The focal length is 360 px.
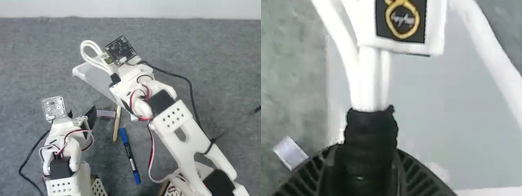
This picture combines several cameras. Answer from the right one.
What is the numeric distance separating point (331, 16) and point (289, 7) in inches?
9.04

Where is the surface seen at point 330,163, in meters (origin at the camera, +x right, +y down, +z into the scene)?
(-0.021, 0.022, 0.121)

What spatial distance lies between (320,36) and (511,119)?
190 millimetres

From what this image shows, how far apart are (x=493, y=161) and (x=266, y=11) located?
0.245 meters

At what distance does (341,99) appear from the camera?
29.5 centimetres

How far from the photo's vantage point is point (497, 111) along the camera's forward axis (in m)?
0.336

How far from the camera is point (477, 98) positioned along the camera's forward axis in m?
0.343

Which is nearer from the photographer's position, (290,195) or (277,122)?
(290,195)

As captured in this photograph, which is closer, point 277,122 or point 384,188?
point 384,188

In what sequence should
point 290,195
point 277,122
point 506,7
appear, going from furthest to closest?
point 506,7 → point 277,122 → point 290,195

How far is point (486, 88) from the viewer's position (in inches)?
13.67

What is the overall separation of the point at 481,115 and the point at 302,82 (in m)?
0.165

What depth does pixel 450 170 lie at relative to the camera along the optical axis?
307 mm

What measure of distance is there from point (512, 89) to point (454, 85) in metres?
0.053

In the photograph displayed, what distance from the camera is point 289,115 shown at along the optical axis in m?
0.284

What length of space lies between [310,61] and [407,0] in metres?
0.206

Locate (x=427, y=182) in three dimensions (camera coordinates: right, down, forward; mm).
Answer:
(11, 26, 112)

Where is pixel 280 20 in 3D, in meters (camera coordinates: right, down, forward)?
(-0.101, -0.070, 0.325)

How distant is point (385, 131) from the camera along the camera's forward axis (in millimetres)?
122

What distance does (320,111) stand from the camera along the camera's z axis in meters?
0.288

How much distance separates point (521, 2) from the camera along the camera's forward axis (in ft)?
1.345

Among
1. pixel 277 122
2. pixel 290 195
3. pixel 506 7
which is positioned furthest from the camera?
pixel 506 7

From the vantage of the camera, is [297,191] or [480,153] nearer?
[297,191]
